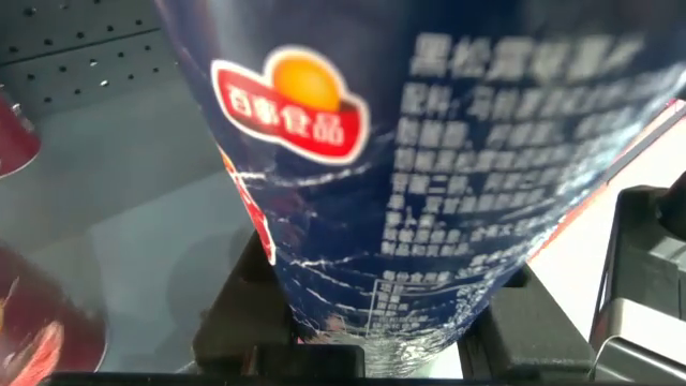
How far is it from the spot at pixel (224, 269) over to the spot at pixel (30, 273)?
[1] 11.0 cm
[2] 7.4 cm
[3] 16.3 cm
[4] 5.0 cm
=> 1
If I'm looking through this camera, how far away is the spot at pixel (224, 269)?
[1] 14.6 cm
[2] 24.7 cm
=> 2
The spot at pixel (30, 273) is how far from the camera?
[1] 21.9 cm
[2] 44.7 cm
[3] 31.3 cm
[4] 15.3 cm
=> 4
